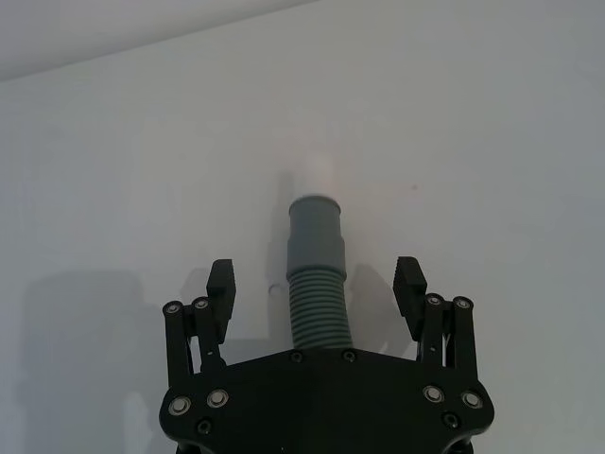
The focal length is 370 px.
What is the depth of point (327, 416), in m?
0.09
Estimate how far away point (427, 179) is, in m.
0.19
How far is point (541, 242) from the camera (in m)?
0.17
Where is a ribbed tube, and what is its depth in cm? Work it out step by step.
Position in the image: (318, 309)
Edge pixels: (290, 310), (345, 307)
Apparent size = sqrt((345 - 290)**2 + (310 - 307)**2) = 55 px
Actual size ~ 2.2 cm
Depth = focal length * actual size / apparent size = 370 * 2.2 / 55 = 14.8 cm
